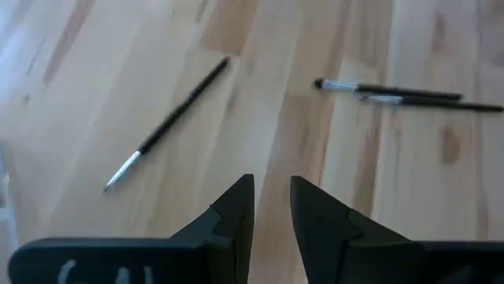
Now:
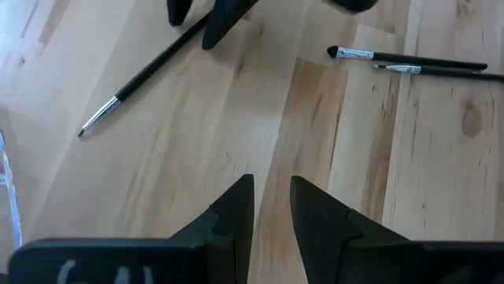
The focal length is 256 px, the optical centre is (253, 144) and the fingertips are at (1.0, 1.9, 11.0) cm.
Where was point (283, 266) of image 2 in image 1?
out of view
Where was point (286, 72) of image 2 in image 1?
[275, 104]
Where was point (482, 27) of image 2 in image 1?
[456, 59]
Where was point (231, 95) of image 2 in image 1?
[222, 130]
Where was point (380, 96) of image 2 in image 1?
[365, 125]
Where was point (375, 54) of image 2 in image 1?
[359, 85]
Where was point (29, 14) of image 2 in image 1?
[35, 53]
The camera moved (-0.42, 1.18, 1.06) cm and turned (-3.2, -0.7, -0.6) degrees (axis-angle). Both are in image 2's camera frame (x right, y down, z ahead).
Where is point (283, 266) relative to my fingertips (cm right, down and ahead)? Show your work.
Same point in image 1: out of view, so can't triangulate
Depth by eye ≈ 16.4 cm
Right of the camera = (x - centre x) · depth / focal length = (283 - 253) · 16.4 / 256 = 1.9 cm
Down from the camera = (y - centre y) · depth / focal length = (266 - 144) · 16.4 / 256 = 7.8 cm
Offset = (right, down, depth) - fingertips = (1.9, 7.8, 16.4) - (1.0, 1.9, 11.0) = (0.9, 5.9, 5.4) cm
Would the fingertips close on that exact spot? no
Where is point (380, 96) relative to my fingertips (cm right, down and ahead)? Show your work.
Same point in image 1: (365, 125)
Lens distortion: small
With the camera's turn undone = (365, 125) rotated by (3.2, 0.7, 0.6) degrees = (370, 112)
Shift in y = 112 - 96 = 16 px
Pixels from centre = 112 - 144 = -32 px
Depth = (focal length · move down - pixels from centre · move ahead) / shift = (256 · 1.18 - (-32) · 1.06) / 16 = (302.08 - (-33.92)) / 16 = 336 / 16 = 21.0 cm
Right of the camera = (x - centre x) · depth / focal length = (380 - 253) · 21.0 / 256 = 10.4 cm
Down from the camera = (y - centre y) · depth / focal length = (96 - 144) · 21.0 / 256 = -3.9 cm
Offset = (right, down, depth) - fingertips = (10.4, -3.9, 21.0) - (1.0, 1.9, 11.0) = (9.4, -5.8, 10.0) cm
Would the fingertips close on that exact spot? no
